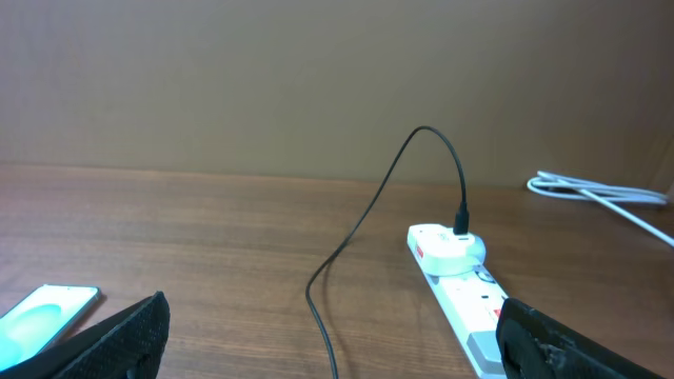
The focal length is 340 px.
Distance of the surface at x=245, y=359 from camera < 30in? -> Yes.
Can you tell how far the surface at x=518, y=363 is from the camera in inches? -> About 3.3in.
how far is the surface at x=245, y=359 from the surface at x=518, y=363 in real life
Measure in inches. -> About 10.3in.
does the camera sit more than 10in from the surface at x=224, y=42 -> Yes.
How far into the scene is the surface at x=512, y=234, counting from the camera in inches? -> About 19.0in.
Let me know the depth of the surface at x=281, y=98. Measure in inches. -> About 23.3in.
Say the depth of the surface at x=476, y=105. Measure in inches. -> About 22.6in.
